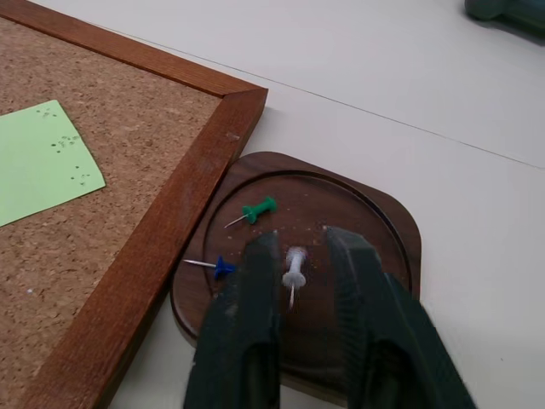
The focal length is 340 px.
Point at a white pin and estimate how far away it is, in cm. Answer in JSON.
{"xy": [294, 280], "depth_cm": 11.5}
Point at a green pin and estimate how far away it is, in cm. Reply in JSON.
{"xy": [250, 213], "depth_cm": 13.4}
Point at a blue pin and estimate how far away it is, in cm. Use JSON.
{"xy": [220, 266], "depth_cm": 11.9}
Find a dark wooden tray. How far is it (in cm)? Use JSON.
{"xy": [315, 198], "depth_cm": 14.9}
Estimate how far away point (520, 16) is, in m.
0.316
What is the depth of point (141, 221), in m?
0.120
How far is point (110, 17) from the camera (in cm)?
20.7
